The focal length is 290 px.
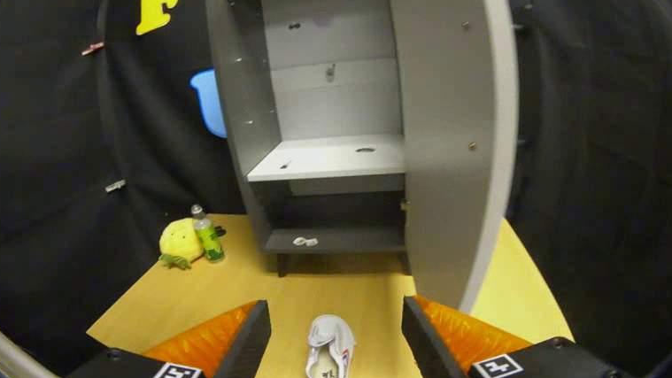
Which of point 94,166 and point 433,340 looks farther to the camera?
point 94,166

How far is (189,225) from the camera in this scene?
79.0cm

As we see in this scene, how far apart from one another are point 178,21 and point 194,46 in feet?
0.426

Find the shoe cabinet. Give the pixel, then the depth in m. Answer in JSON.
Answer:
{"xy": [327, 108], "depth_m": 0.742}

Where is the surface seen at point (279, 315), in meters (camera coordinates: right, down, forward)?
(-0.125, 0.324, 0.583)

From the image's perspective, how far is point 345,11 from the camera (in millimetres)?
590

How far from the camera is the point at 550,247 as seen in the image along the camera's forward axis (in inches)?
37.94

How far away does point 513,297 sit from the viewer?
1.748 ft

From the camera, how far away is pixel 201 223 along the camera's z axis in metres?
0.725

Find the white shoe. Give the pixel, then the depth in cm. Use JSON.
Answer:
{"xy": [329, 358], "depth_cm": 44.8}

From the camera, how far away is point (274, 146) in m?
0.717

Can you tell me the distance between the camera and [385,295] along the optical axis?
623 mm

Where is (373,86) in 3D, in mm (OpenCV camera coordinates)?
(97, -304, 704)

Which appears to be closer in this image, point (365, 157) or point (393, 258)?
point (365, 157)

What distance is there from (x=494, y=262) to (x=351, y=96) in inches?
24.83

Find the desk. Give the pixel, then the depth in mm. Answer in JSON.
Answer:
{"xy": [185, 294], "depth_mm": 645}

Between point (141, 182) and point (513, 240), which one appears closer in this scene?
point (513, 240)

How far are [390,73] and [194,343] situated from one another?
74.3 cm

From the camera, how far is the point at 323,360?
44.4cm

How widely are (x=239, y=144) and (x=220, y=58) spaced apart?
0.639ft
